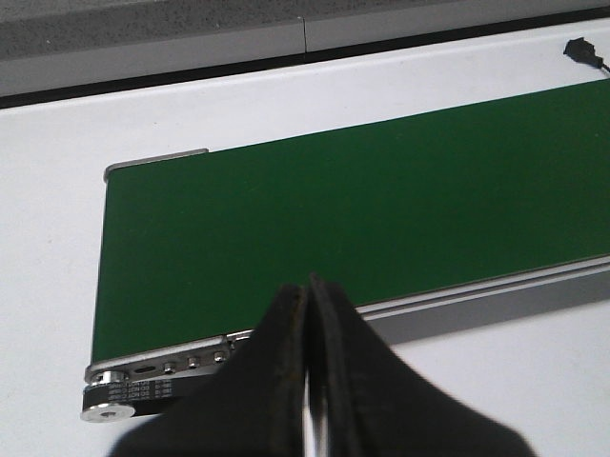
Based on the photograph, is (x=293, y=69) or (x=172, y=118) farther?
(x=293, y=69)

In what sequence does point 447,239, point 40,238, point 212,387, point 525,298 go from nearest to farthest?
point 212,387 < point 447,239 < point 525,298 < point 40,238

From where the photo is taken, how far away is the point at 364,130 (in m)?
0.365

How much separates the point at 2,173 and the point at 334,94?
338mm

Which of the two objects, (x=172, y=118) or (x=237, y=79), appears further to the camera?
(x=237, y=79)

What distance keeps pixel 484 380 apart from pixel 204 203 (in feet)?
0.742

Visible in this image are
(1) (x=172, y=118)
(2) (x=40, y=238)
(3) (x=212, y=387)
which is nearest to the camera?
(3) (x=212, y=387)

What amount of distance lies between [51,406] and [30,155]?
10.20 inches

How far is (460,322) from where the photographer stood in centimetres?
34.1

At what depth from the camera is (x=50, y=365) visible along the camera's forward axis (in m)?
0.337

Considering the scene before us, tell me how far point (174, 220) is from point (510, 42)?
435mm

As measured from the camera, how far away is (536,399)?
0.306 metres

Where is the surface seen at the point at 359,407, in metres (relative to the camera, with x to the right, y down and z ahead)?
(0.007, 0.026, 0.060)

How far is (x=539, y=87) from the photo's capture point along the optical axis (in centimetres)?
48.7

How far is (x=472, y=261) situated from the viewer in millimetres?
290

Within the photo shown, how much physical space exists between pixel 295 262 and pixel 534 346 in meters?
0.178

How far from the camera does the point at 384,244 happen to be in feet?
0.988

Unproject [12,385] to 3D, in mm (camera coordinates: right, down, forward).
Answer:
(-205, 125, 330)

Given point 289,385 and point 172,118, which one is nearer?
point 289,385

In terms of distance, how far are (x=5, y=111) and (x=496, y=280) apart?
1.703 ft

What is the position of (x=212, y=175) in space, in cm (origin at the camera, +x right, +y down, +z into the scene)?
(-7.0, -2.4, 34.7)

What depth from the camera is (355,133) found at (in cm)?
36.4

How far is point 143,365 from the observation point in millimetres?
266
